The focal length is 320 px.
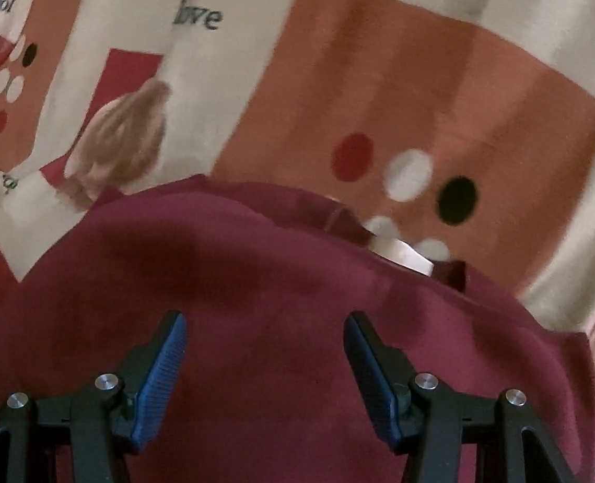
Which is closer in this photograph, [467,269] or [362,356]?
[362,356]

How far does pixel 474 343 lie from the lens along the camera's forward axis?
16.5 centimetres

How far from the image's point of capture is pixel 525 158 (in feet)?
0.57

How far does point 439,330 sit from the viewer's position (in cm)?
15.9

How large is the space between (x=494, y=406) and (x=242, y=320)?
114mm

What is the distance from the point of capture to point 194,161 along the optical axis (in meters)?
0.23

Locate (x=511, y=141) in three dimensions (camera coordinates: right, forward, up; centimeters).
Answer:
(14.7, 17.5, 6.5)

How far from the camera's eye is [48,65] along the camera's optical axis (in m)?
0.25

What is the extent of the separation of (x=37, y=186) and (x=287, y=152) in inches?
9.17

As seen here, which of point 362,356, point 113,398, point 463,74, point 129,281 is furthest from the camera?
point 463,74

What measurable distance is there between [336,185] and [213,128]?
0.10 meters

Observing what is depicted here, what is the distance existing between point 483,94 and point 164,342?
0.22 metres

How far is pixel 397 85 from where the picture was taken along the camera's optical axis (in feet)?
0.62

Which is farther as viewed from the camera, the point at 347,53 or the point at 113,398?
the point at 347,53

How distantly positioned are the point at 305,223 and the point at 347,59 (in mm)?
117

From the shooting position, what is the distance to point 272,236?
0.17 m

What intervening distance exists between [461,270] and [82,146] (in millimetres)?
331

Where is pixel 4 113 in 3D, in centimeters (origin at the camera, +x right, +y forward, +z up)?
(-37.6, 26.1, 16.9)

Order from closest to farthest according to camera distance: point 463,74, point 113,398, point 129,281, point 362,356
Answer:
point 113,398
point 362,356
point 129,281
point 463,74

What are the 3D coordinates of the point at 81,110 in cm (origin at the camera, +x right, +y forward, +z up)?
(-22.0, 25.7, 13.7)

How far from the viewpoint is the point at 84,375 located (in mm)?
118

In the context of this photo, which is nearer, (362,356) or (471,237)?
(362,356)

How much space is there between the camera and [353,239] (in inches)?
8.45
